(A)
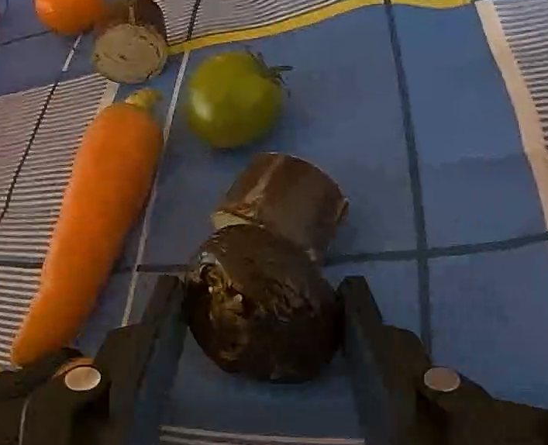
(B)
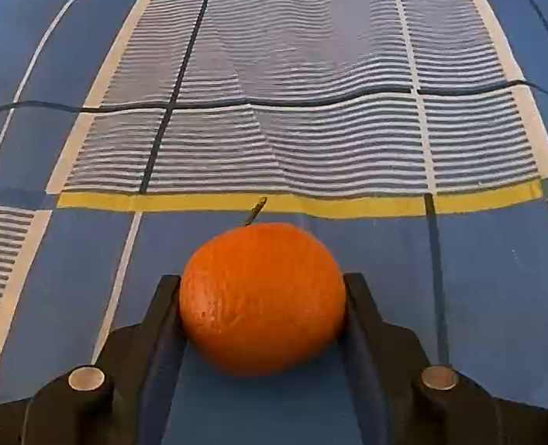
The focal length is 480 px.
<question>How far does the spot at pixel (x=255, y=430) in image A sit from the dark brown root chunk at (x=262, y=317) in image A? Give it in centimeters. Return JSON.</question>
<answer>{"answer_cm": 4.0}</answer>
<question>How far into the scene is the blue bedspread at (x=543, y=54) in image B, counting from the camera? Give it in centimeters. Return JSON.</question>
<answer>{"answer_cm": 16.6}</answer>
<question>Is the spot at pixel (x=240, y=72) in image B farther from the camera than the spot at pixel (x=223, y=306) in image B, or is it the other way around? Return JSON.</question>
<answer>{"answer": "spot at pixel (x=240, y=72) in image B"}</answer>
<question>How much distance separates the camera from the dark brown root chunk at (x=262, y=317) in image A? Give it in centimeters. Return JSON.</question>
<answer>{"answer_cm": 10.1}</answer>
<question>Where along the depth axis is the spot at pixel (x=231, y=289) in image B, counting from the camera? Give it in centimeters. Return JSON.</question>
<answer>{"answer_cm": 9.8}</answer>
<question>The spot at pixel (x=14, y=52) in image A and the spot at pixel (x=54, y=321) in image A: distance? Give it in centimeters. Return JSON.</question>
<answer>{"answer_cm": 20.0}</answer>
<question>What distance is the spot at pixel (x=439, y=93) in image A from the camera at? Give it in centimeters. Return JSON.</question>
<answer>{"answer_cm": 14.9}</answer>
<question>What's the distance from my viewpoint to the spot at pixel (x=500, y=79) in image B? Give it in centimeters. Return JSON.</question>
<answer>{"answer_cm": 15.3}</answer>
